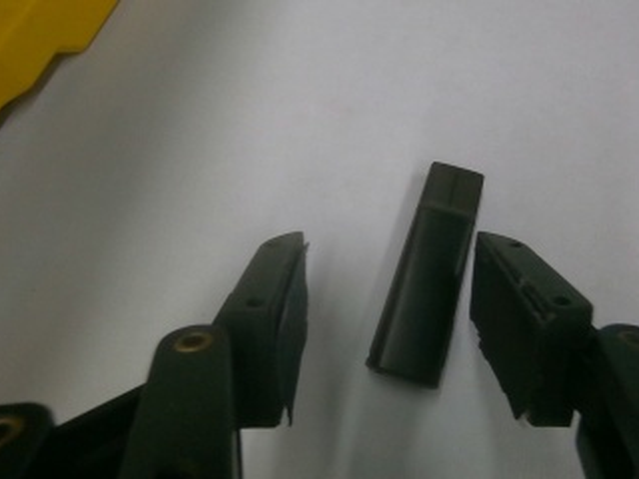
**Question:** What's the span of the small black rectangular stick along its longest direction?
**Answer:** 0.061 m

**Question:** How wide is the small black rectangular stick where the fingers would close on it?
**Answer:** 0.017 m

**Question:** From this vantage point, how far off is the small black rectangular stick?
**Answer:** 0.115 m

